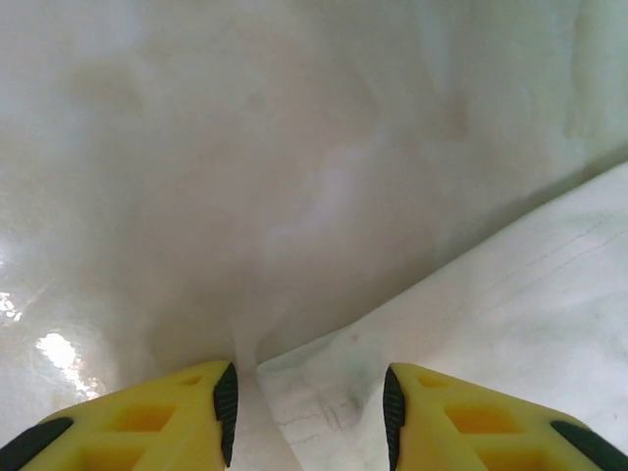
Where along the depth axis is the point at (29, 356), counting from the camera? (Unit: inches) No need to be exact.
Its depth is about 3 inches.

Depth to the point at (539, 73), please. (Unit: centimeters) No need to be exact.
The point at (539, 73) sits about 10 centimeters away.

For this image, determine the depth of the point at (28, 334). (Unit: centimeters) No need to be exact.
The camera is 8 centimeters from the point at (28, 334).

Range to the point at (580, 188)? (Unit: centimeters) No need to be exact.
Estimated at 11 centimeters.

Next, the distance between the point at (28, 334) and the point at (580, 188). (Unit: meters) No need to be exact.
Roughly 0.15 meters in a straight line.

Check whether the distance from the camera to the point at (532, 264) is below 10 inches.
Yes.

